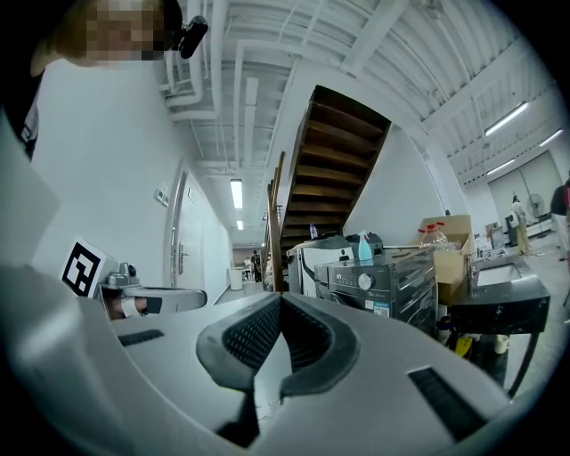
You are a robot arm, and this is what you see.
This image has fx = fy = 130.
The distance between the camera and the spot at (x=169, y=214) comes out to 4ft.
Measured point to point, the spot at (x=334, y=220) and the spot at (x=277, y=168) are 5ft apart.
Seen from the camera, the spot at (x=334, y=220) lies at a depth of 8ft.
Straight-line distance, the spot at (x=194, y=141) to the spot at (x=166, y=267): 6ft.
